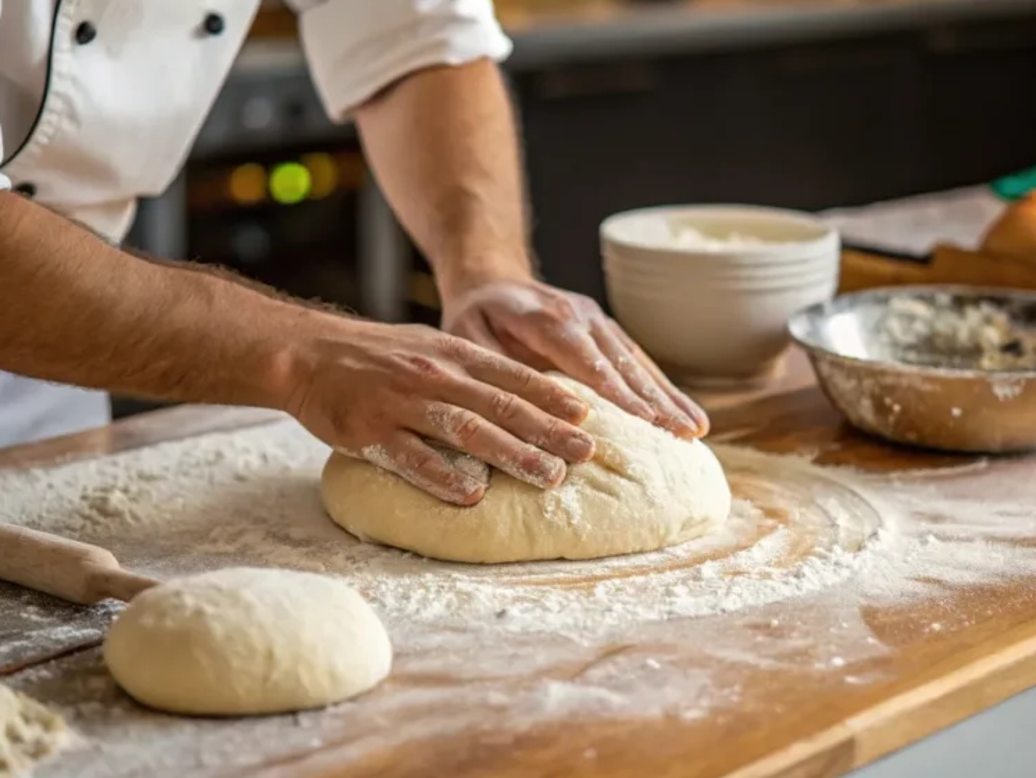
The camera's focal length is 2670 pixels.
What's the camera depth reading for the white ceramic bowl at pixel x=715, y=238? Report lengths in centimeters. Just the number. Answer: 199
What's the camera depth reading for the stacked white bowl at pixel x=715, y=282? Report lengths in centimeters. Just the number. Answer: 187
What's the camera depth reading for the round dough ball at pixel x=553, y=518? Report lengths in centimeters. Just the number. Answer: 158
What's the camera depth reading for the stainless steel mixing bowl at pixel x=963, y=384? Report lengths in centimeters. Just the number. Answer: 171
